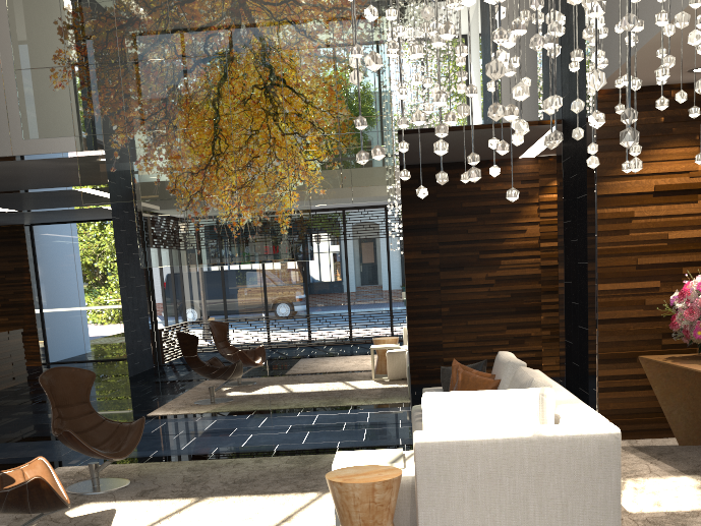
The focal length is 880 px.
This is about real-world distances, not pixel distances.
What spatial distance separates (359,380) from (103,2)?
3.98 meters

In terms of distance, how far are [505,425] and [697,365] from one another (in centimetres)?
220

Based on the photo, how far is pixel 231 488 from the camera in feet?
20.5

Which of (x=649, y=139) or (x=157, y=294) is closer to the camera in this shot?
(x=649, y=139)

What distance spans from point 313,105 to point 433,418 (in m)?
3.91

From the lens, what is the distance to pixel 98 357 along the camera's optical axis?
18060 mm

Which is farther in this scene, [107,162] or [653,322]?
[107,162]

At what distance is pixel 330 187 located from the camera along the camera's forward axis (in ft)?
25.4

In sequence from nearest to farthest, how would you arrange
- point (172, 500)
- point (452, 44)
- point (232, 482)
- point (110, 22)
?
point (172, 500) → point (232, 482) → point (110, 22) → point (452, 44)

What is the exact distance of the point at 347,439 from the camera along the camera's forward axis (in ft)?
26.2

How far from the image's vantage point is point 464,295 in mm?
11522

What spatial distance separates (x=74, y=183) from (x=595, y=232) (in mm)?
6930

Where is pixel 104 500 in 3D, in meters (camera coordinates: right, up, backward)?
(-1.78, -1.69, -6.13)

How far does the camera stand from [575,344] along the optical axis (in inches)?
317

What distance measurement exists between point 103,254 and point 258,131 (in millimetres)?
11141

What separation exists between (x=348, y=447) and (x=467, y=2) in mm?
5472

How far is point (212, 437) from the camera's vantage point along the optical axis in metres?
8.44

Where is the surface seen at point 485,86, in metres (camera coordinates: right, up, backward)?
(1.26, 1.59, -8.61)

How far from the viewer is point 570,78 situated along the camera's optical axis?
26.8 ft

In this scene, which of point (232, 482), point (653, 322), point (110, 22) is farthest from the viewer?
point (110, 22)

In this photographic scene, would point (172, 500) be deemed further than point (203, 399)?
No

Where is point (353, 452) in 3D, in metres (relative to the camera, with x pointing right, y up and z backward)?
(0.02, -1.12, -5.12)

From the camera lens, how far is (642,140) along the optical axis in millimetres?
7177
